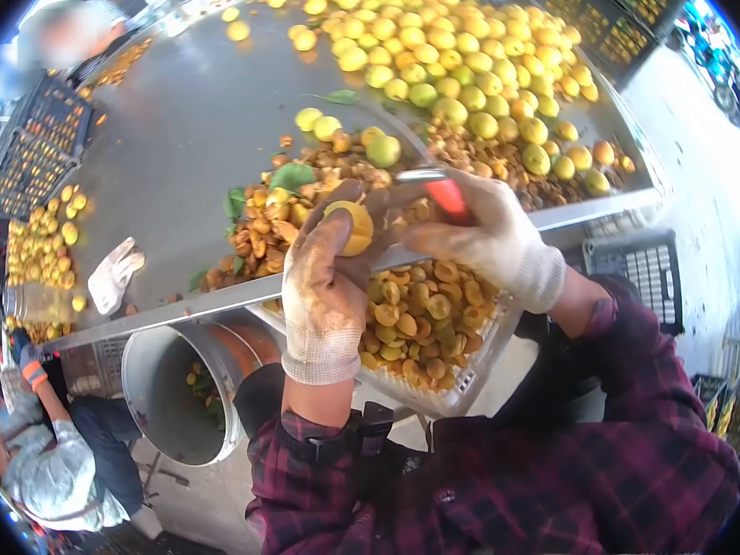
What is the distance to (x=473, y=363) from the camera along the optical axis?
0.556 metres

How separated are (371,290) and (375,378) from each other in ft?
0.548

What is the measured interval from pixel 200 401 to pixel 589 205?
957 mm

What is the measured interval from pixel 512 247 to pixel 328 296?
0.138 meters

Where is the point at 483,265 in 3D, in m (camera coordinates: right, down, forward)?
(0.081, -0.009, 0.192)

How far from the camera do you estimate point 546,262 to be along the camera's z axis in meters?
0.194

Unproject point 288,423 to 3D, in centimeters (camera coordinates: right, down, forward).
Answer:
(-6.9, 12.5, 21.3)

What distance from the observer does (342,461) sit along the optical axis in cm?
23.2

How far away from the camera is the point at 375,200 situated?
25.9 centimetres

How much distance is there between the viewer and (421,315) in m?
0.556

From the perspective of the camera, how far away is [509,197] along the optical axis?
0.629 feet

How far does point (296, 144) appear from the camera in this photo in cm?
41.8

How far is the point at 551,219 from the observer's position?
1.075 ft

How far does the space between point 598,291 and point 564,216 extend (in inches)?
6.63

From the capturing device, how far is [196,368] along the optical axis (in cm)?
66.2

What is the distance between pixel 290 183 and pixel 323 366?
0.839 feet

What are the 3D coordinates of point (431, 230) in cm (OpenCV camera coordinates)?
(4.3, -3.3, 19.5)
